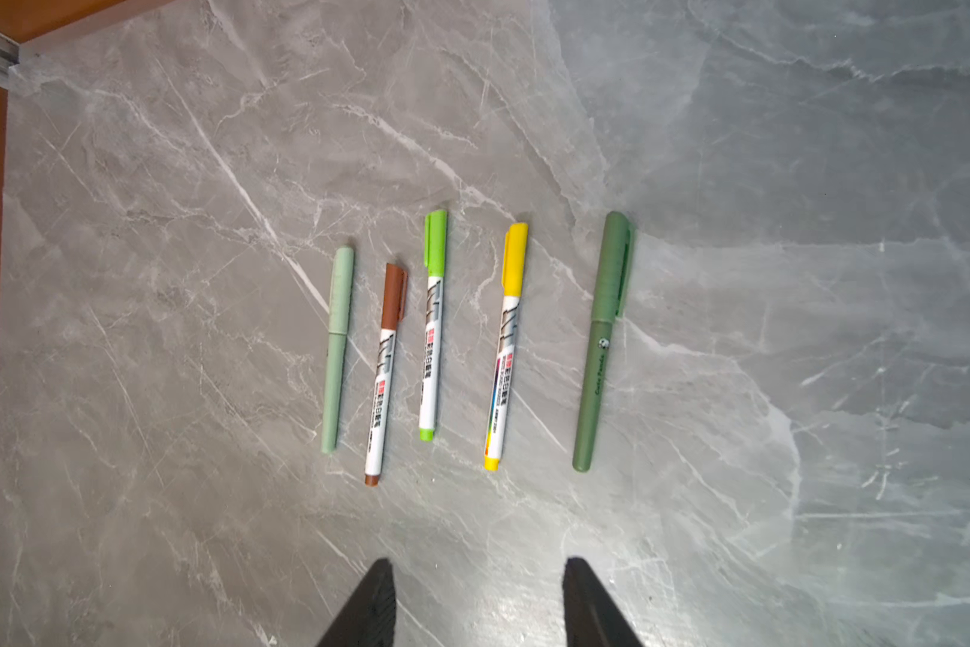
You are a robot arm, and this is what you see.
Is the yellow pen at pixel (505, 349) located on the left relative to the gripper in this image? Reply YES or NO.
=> NO.
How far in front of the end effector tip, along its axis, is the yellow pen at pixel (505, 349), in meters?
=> 0.160 m.
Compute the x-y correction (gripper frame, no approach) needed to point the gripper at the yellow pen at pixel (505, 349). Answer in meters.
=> 0.014 m right / 0.022 m down.
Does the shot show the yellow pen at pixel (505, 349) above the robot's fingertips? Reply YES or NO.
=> YES.
